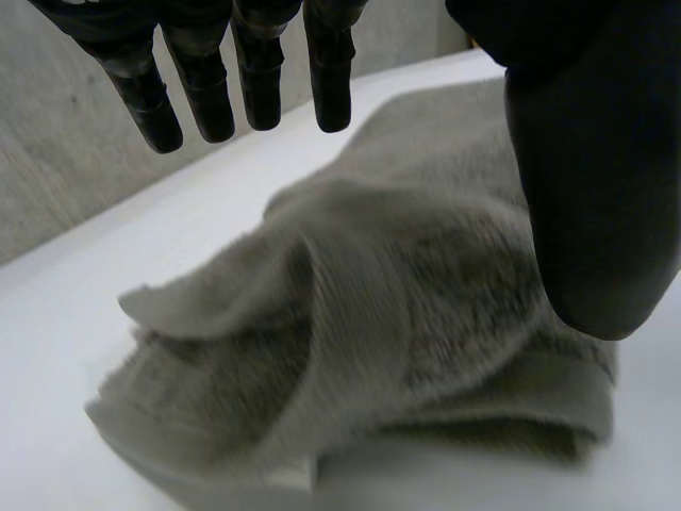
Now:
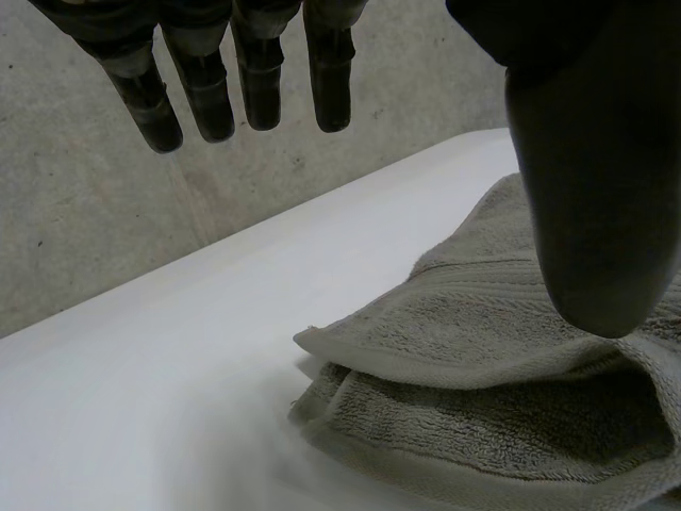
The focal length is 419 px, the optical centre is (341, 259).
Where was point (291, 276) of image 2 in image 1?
[164, 244]
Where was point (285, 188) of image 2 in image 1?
[159, 154]
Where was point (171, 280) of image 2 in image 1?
[27, 272]
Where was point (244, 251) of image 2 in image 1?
[114, 227]
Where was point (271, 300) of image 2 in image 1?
[141, 273]
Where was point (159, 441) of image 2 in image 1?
out of view
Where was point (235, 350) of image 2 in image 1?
[94, 335]
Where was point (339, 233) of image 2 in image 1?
[220, 192]
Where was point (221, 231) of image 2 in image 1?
[88, 209]
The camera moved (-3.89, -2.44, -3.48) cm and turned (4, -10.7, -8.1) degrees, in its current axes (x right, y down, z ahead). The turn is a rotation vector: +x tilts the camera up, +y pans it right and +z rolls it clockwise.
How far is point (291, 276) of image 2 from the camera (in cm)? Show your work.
Same point in image 1: (164, 244)
Lens distortion: small
Without the rotation = (164, 244) rotated by (-4, 10.7, 8.1) degrees = (252, 255)
Parallax in x = 252 − 291 = -39 px
Pixels from centre = 252 − 341 = -89 px
Depth = (focal length × move right − pixels from centre × move ahead) / parallax = (419 × (-3.89) − (-89) × (-3.48)) / (-39) = (-1629.91 − 309.72) / (-39) = -1939.63 / (-39) = 49.7 cm
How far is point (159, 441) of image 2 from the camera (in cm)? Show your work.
Same point in image 1: out of view, so can't triangulate
Depth by eye ≈ 29.3 cm
